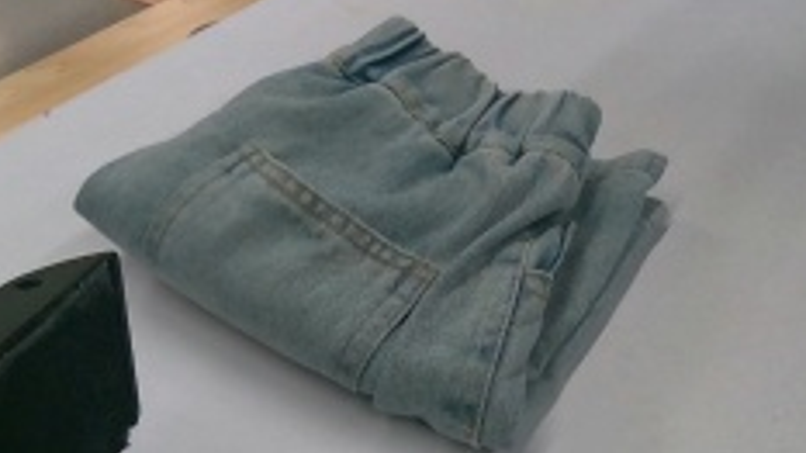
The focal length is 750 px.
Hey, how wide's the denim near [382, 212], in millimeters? 173 mm
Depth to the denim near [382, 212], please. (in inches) 10.8 in
